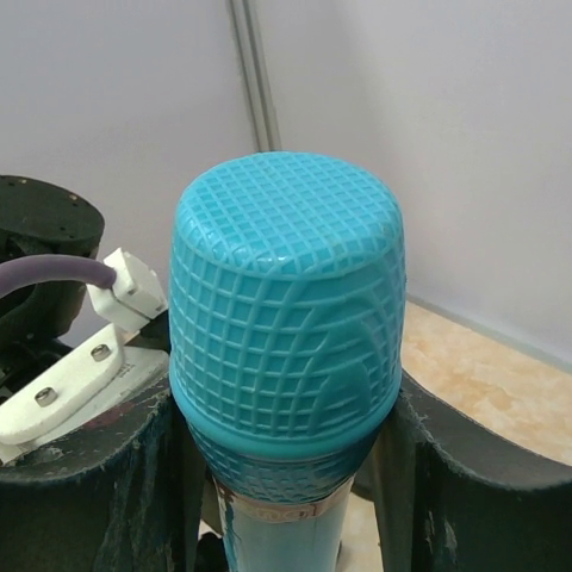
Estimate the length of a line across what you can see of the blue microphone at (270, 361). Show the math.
Physical size ≈ 4.0 cm
Endpoints: (171, 361), (399, 361)
Size in pixels = 399 - 171 = 228 px
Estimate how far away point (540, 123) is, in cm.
50.3
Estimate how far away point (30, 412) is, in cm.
14.5
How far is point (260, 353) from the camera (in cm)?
7.7
